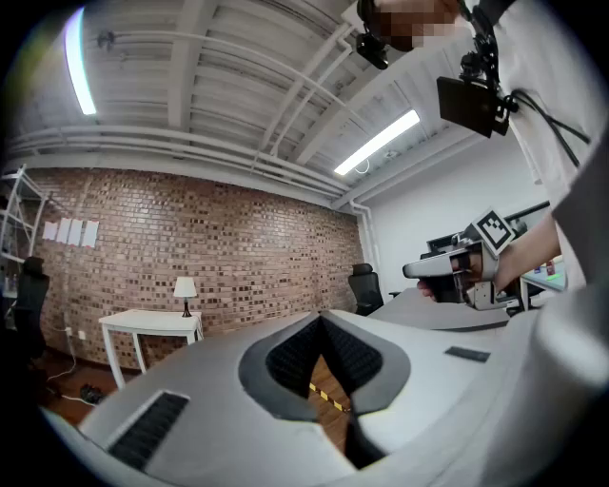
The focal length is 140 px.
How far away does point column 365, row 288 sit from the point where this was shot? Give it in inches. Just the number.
71.2
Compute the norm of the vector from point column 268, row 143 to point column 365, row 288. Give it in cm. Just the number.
233.7
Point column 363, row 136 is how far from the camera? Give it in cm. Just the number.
171.2
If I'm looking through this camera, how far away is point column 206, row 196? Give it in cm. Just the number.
148.7
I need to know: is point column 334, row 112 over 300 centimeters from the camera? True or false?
False.
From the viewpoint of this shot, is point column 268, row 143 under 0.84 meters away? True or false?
False.
